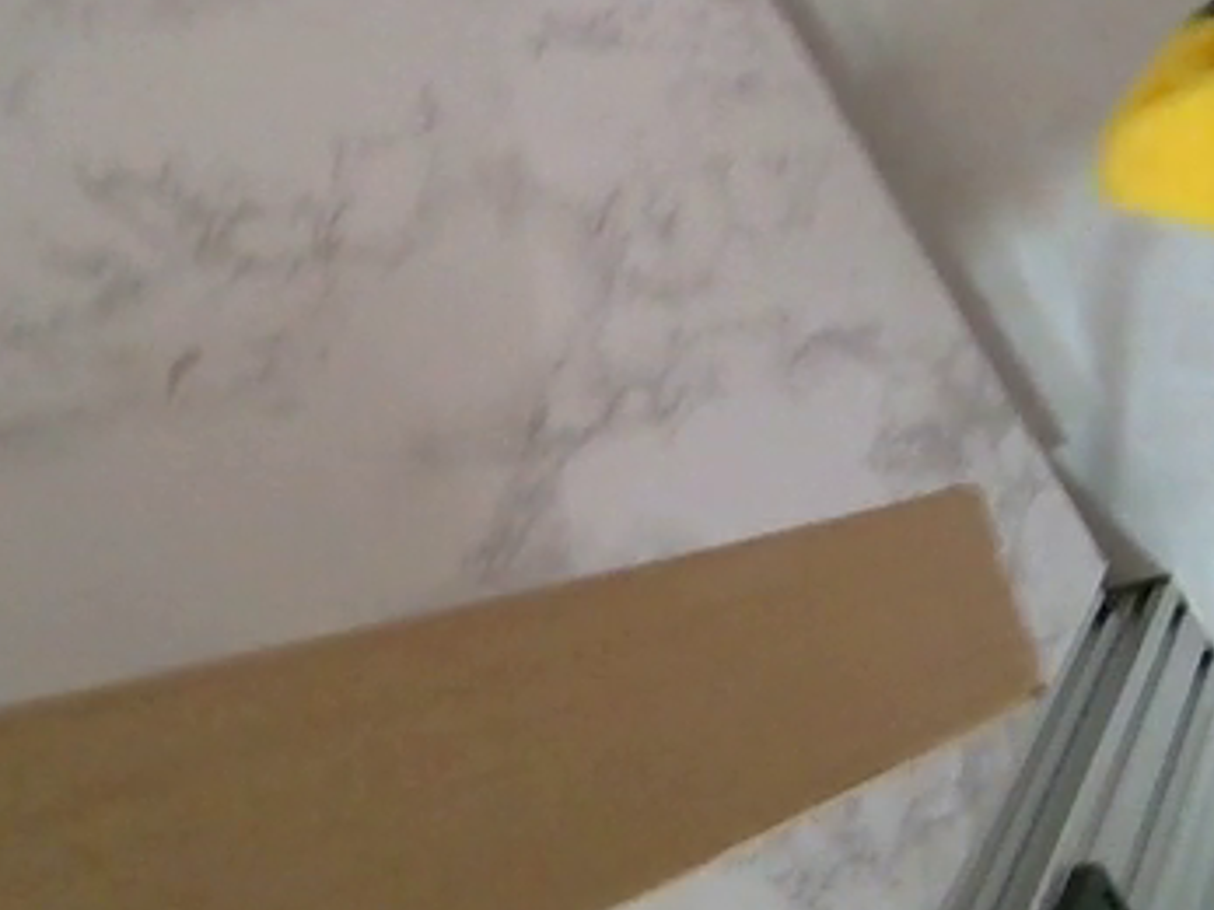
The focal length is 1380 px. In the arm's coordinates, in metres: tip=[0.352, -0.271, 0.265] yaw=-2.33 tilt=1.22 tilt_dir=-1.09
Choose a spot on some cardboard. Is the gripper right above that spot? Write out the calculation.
Cardboard: at (166, 883)
Going straight down, the gripper lands at: (41, 868)
Offset right in the picture ~ 0.016 m
Offset up in the picture ~ 0.000 m
Picture right, in the arm's axes = (cos(yaw), sin(yaw)) = (cos(-2.33), sin(-2.33)) = (-0.688, -0.725)
Picture up, in the arm's axes = (-sin(yaw), cos(yaw)) = (0.725, -0.688)
Move = offset right * picture right + offset up * picture up = 0.016 * (-0.688, -0.725) + 0.000 * (0.725, -0.688) = (-0.011, -0.012) m
Goal = tip + move = (0.352, -0.271) + (-0.011, -0.012) = (0.341, -0.283) m
Length of the move = sqrt((-0.011)**2 + (-0.012)**2) = 0.016 m
Lined up (within 0.02 m)? 0.016 < 0.02, so yes
